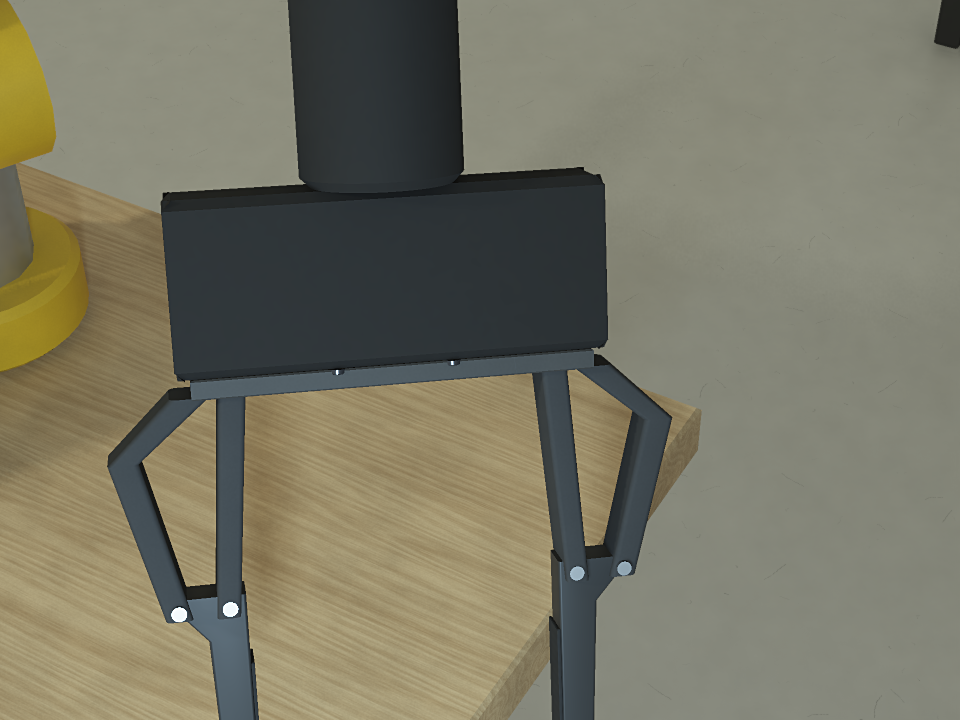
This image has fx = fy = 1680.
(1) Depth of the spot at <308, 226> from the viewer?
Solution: 18.7 inches or so.
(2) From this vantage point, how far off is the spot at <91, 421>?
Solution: Somewhere near 30.9 inches.
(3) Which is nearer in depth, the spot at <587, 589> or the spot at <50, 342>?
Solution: Pretty sure it's the spot at <587, 589>.
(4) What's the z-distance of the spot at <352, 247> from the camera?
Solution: It's 18.8 inches away.
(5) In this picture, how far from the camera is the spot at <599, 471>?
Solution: The depth is 29.8 inches.
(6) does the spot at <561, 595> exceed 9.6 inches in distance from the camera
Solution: yes
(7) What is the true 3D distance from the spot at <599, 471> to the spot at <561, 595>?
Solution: Best guess: 9.4 inches.
